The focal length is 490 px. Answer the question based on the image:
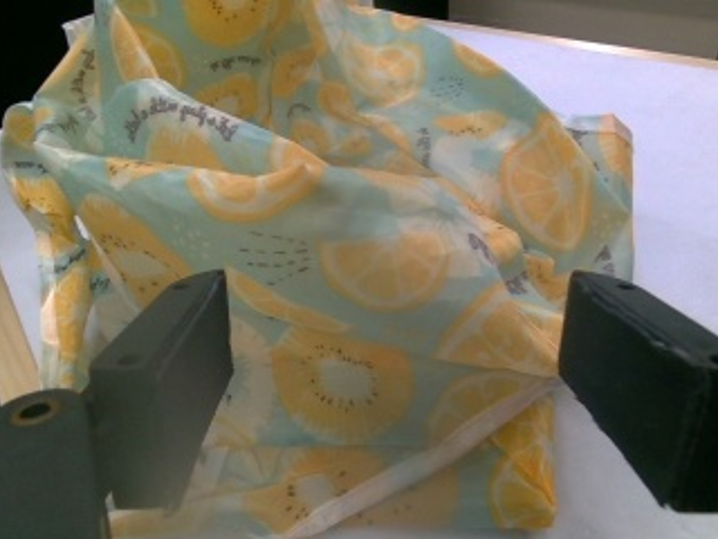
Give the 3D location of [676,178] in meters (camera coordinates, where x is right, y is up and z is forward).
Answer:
(0.189, 0.054, 0.292)

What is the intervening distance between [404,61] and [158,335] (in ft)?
0.674

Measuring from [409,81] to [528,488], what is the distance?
180 mm

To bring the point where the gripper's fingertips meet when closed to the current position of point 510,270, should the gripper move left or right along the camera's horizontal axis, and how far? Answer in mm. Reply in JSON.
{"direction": "right", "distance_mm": 38}

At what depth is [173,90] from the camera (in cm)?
15.8

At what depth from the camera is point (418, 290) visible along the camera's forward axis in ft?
0.395

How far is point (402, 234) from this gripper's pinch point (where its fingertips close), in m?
0.016

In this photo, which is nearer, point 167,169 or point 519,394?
point 167,169

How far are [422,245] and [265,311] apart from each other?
4.5 centimetres

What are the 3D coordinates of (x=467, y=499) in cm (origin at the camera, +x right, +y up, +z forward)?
(3.7, -7.8, 16.5)

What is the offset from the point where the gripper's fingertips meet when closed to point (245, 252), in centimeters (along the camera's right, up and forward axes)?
(-3.6, 1.1, 1.3)

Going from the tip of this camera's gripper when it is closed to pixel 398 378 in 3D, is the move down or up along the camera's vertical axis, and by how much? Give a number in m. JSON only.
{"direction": "down", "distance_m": 0.027}

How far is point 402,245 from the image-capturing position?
118mm

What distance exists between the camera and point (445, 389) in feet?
0.501

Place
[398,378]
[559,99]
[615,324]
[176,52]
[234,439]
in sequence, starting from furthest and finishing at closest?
[559,99], [176,52], [234,439], [398,378], [615,324]

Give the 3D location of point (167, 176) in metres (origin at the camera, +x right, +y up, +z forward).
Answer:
(-0.050, 0.024, 0.126)

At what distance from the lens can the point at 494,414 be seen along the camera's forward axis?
15.8 centimetres

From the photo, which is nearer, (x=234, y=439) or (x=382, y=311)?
(x=382, y=311)

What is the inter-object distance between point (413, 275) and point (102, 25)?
0.157 m

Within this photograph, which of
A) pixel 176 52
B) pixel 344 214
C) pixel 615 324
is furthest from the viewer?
pixel 176 52

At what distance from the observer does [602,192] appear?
179 mm

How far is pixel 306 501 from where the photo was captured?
0.170 meters

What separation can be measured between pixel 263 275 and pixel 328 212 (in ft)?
0.084

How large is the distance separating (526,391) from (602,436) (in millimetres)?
56

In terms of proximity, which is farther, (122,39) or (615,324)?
(122,39)

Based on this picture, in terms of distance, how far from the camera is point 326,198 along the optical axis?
11.5 cm

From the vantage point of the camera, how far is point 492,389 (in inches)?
6.04
